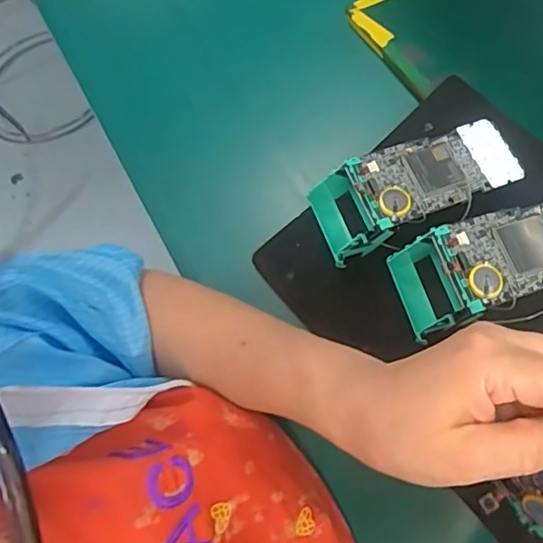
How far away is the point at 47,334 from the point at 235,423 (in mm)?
109

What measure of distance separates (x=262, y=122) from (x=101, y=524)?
4.121ft

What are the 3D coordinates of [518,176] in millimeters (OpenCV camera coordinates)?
(203, -78, 419)

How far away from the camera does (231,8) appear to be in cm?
117.5

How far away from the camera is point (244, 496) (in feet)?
1.055

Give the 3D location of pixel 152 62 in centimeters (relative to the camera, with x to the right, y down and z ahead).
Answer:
(-26.8, -49.8, 133.5)

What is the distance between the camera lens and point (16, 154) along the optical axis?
1.594 metres

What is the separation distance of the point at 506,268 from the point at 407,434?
0.176m

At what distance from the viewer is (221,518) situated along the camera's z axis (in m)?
0.310

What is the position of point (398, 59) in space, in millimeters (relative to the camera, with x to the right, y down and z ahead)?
(123, -211, 510)

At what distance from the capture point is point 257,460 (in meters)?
0.334

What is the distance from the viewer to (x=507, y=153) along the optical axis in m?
0.428

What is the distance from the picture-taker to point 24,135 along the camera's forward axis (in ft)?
5.331

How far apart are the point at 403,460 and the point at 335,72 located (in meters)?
1.101

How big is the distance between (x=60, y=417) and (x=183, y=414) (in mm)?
83

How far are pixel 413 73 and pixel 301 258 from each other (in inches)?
8.25

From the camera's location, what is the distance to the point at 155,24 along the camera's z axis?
125.6 centimetres

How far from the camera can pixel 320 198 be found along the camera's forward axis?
0.470 metres
